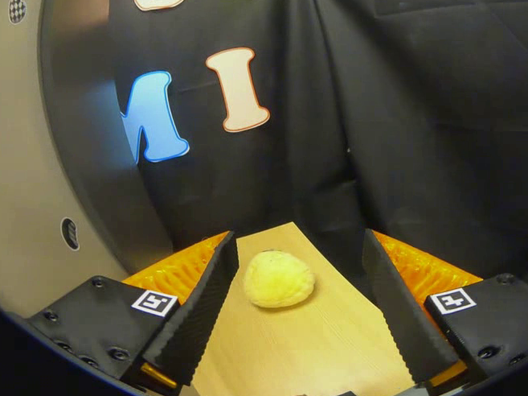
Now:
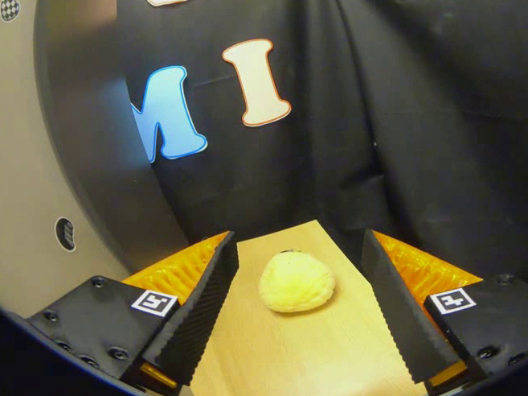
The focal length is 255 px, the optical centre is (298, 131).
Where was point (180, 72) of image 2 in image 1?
[165, 77]
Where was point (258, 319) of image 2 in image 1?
[244, 315]
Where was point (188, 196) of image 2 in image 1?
[170, 199]
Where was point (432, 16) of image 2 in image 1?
[408, 32]
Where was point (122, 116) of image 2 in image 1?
[112, 119]
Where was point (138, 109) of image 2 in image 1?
[124, 112]
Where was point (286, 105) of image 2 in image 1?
[265, 112]
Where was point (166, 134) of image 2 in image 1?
[150, 138]
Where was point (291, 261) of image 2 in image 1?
[273, 260]
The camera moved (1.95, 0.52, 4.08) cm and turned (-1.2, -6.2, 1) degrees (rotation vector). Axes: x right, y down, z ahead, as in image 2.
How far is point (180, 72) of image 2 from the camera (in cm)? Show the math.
In image 1: (165, 77)
Lens distortion: too large to triangulate
Estimated depth ≈ 71.3 cm
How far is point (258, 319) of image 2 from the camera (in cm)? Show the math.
In image 1: (244, 315)
Lens distortion: too large to triangulate
Estimated depth ≈ 42.0 cm
